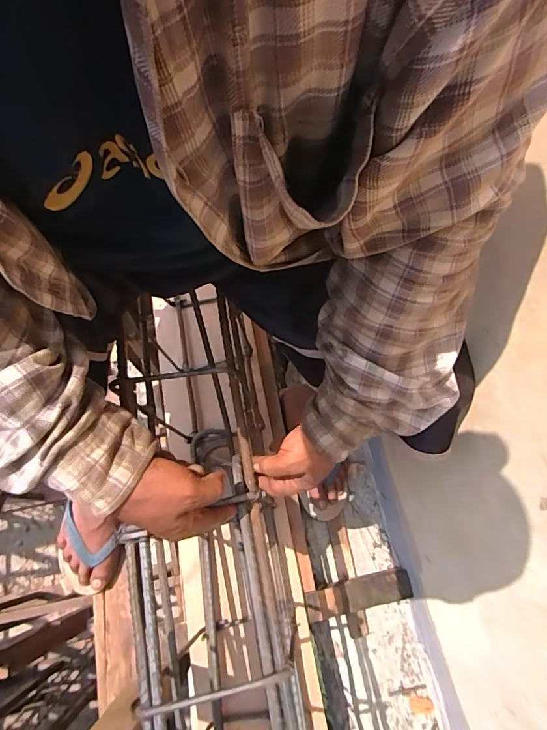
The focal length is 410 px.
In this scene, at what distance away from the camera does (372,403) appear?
375 mm

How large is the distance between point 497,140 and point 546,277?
0.138 meters

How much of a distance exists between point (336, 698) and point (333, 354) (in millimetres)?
765

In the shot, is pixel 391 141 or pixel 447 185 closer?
pixel 391 141

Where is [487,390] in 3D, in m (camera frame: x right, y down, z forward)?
(0.216, 0.026, 0.416)

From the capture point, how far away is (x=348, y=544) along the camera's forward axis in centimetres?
79.2

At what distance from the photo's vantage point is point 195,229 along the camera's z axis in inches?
13.56

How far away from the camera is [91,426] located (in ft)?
1.091

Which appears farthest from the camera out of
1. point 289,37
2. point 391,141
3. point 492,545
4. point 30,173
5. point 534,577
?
point 492,545

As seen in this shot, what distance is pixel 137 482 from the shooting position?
1.076 ft

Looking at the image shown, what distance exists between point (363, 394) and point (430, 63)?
0.255 metres

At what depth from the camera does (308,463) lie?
1.335 ft

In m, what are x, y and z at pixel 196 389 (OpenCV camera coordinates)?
(-0.152, 0.049, 0.820)

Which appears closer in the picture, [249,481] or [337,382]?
[337,382]

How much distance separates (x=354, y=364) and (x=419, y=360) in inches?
2.43

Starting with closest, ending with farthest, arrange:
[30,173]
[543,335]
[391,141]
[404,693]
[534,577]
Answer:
[391,141] → [30,173] → [543,335] → [534,577] → [404,693]

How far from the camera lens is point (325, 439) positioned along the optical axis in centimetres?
39.8

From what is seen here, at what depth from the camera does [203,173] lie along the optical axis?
225 millimetres

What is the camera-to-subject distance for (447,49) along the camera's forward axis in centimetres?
15.6

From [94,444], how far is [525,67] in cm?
36.1

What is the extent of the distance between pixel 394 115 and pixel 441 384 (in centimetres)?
25.4

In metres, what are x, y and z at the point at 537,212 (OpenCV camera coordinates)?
(0.205, -0.119, 0.320)
